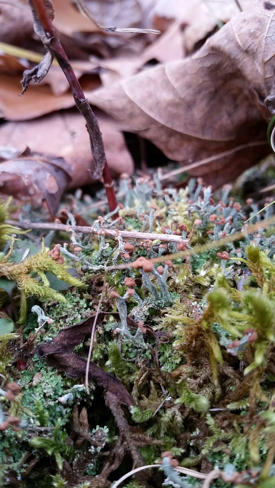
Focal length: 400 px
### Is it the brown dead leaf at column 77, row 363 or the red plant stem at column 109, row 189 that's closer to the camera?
the brown dead leaf

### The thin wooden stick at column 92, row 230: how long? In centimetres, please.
4.5cm

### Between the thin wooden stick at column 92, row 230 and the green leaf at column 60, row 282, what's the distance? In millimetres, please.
16mm

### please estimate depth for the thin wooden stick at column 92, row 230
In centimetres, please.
10.4cm

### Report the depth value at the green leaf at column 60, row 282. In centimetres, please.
9.7cm

